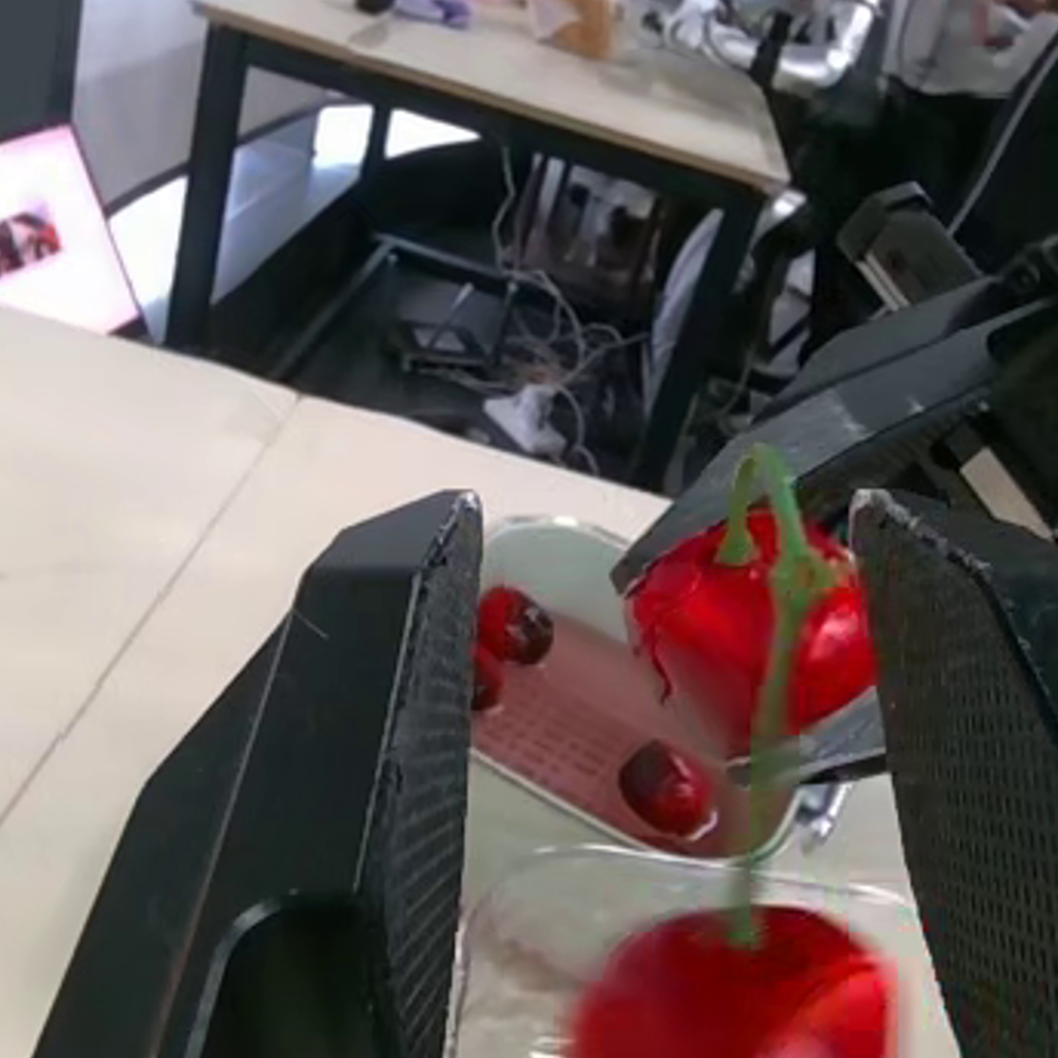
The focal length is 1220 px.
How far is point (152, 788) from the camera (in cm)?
6.6
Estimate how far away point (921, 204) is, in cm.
19.5
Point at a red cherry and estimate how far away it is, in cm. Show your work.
Location: (727, 1056)
Edges: (573, 1042), (893, 1042)
Span in the image = 893 - 573 = 320 px
Actual span ≈ 2.6 cm
Distance from the camera = focal length · actual span / span in the image = 1220 · 2.6 / 320 = 9.9 cm
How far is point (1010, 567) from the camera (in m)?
0.08
